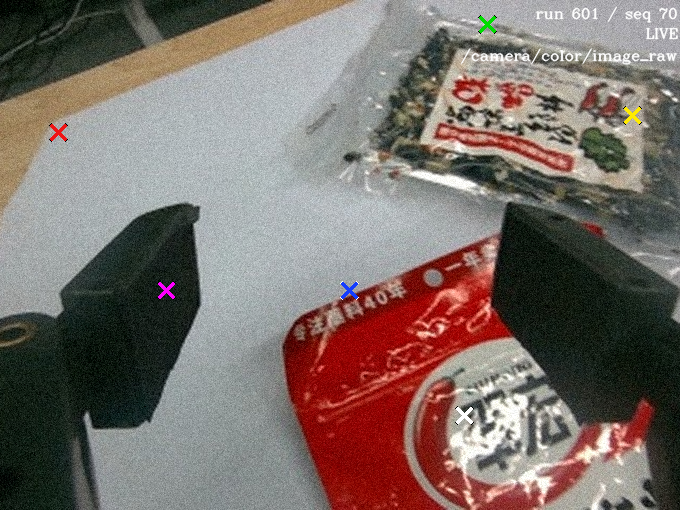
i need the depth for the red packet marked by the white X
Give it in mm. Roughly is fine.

190 mm

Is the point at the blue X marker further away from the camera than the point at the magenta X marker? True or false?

true

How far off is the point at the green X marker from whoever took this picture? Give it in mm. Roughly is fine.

342 mm

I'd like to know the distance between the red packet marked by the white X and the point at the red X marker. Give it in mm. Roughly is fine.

307 mm

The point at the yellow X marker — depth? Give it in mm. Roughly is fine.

284 mm

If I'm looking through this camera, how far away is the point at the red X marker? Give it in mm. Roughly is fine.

305 mm

